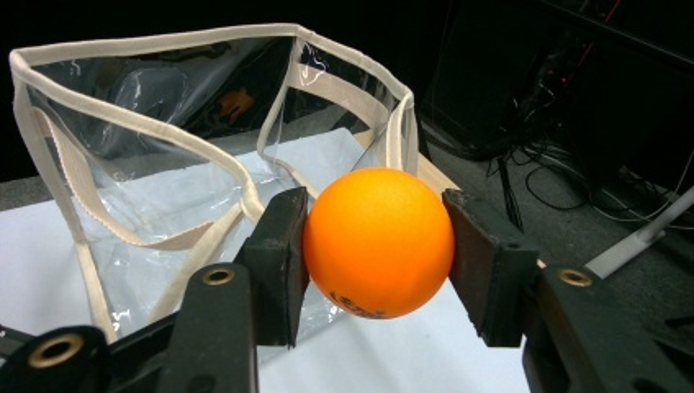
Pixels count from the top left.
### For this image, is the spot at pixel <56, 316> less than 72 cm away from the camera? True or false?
true

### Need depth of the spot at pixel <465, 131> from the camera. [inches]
about 65.1 in

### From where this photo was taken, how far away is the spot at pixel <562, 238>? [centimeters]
about 136.4 cm

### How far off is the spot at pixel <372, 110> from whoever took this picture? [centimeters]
about 33.8 cm

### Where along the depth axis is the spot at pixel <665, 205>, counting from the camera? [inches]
about 54.8 in

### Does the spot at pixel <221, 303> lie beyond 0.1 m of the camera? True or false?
false

